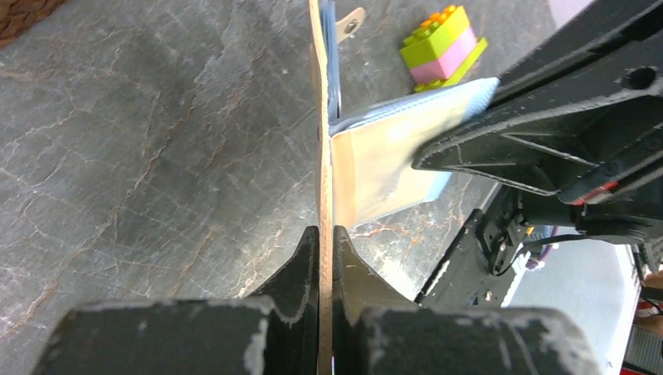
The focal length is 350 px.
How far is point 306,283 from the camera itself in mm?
86

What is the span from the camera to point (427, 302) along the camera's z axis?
1.074 feet

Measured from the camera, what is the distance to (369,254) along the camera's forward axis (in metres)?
0.28

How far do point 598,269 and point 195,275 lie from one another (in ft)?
2.34

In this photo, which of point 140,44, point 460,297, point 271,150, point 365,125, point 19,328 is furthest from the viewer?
point 460,297

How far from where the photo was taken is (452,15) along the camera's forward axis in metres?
0.30

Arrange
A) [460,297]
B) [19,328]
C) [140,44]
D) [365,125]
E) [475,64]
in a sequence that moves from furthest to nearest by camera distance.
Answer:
[475,64] > [460,297] > [140,44] > [19,328] > [365,125]

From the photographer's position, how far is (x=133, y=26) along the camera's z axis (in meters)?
0.18

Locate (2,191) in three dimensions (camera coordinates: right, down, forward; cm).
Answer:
(-14.2, 0.2, 15.1)

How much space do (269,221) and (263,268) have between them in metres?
0.03

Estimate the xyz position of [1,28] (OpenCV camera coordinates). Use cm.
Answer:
(-12.9, -6.2, 13.7)

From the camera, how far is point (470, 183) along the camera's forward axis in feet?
1.23

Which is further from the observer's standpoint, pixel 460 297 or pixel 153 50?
pixel 460 297

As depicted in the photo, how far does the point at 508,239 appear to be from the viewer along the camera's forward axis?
395 millimetres

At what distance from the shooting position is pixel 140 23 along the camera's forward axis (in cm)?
18.4

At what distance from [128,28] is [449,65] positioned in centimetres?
23.8

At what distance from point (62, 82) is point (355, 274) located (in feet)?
0.55

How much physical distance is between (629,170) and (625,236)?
0.762ft

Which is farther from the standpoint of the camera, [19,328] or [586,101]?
[19,328]

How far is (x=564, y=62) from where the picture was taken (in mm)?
133

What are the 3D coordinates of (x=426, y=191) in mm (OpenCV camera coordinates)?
(50, 2, 185)

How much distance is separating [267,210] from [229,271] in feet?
0.14

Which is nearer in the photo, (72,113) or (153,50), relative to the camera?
(72,113)
